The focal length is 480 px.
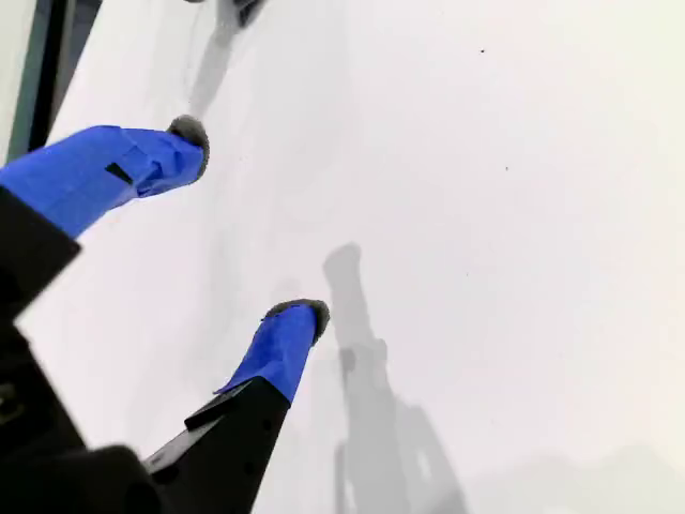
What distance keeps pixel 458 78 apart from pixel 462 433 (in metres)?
0.101

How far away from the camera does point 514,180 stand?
0.430 ft

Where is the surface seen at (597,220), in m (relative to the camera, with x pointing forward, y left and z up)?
(0.117, -0.061, 0.009)

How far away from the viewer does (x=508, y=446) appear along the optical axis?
12.2cm

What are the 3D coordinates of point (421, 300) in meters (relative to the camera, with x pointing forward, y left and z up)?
(0.145, -0.022, -0.013)

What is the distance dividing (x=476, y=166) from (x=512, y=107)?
1.8cm

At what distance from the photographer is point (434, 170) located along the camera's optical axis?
147 mm

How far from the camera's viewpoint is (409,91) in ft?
0.517

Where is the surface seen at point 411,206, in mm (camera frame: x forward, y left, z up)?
(151, -20, 16)

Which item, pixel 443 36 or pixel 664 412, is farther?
pixel 443 36

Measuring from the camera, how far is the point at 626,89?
116mm

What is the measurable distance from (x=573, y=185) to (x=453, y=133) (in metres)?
0.038

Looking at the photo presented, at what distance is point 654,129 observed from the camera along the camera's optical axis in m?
0.112

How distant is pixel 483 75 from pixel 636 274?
68 millimetres

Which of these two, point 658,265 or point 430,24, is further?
point 430,24

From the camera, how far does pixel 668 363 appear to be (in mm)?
104

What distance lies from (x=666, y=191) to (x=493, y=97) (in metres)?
0.051

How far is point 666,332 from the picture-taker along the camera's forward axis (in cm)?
10.5

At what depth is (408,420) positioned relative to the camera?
0.142 m

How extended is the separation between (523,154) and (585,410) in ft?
0.216
